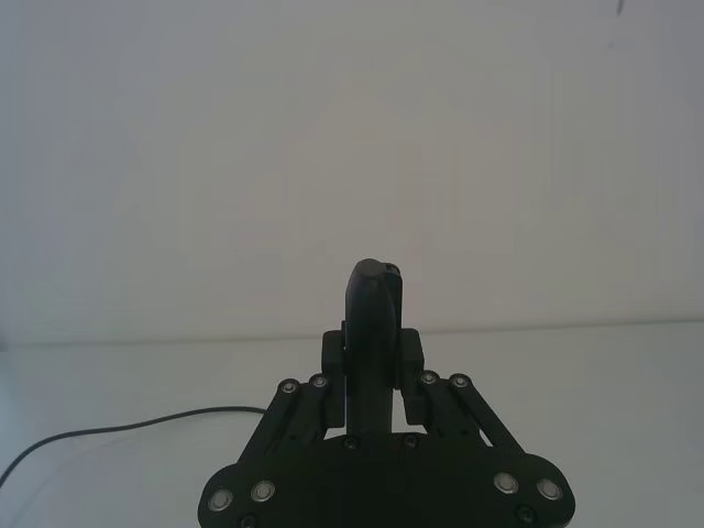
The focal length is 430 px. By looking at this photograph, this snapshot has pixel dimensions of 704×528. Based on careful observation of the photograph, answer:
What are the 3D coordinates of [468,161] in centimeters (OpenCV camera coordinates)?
(11.8, -10.6, 44.7)

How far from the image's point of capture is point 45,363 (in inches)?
24.37

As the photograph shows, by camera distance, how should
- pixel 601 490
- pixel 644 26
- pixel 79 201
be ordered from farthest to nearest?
pixel 79 201 → pixel 644 26 → pixel 601 490

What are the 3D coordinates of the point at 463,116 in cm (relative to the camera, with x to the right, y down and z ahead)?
(10.9, -14.7, 42.9)

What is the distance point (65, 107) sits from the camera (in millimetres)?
521

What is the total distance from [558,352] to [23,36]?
0.69 meters

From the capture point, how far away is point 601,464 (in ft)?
1.05

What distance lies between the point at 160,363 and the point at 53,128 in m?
0.33

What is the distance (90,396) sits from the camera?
1.730 ft

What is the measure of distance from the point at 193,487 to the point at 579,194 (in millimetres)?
457

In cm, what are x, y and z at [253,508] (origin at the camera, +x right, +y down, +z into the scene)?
(-2.2, 5.3, 9.3)

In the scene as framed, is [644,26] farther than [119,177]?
No

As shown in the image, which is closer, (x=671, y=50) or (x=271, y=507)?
(x=271, y=507)

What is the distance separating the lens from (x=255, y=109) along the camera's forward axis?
1.556ft

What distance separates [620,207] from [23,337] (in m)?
0.87

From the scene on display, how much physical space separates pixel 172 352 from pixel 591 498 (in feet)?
1.66

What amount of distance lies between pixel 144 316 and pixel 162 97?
1.036 ft

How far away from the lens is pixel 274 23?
0.44 meters

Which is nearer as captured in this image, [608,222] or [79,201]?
[608,222]

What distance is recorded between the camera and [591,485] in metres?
0.31

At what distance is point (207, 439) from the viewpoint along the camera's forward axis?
1.374 ft

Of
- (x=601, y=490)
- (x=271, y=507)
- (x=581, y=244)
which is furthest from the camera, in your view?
(x=581, y=244)

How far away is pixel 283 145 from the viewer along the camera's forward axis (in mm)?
482
